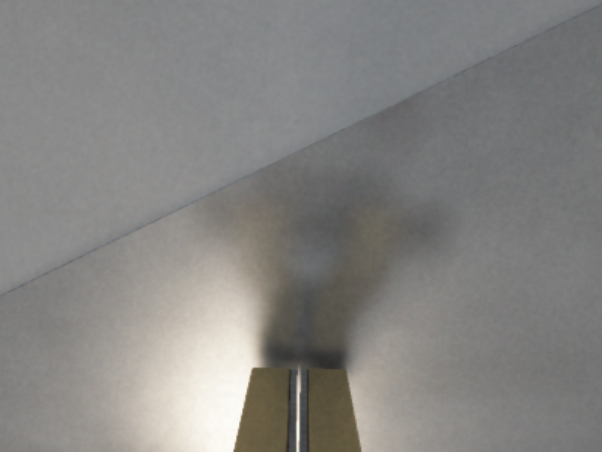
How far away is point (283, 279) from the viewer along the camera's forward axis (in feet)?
0.451

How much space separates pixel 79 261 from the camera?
13.8cm

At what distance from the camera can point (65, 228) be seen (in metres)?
0.134

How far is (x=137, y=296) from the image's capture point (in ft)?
0.468

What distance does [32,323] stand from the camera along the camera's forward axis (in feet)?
0.491

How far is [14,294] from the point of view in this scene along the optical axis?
0.474ft
